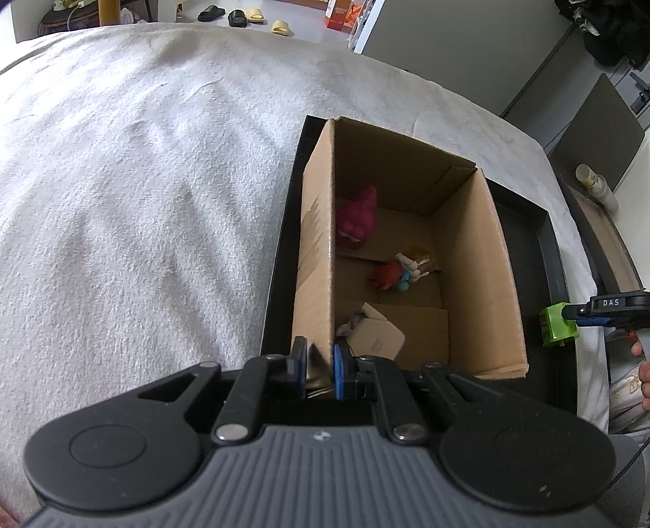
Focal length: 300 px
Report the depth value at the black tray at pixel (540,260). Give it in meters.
0.393 meters
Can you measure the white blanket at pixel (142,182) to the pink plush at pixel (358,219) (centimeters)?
22.5 centimeters
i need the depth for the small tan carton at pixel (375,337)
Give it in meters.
0.205 meters
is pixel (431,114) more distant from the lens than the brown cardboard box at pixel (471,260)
yep
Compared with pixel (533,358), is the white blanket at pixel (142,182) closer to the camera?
yep
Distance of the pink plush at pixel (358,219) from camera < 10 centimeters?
nope
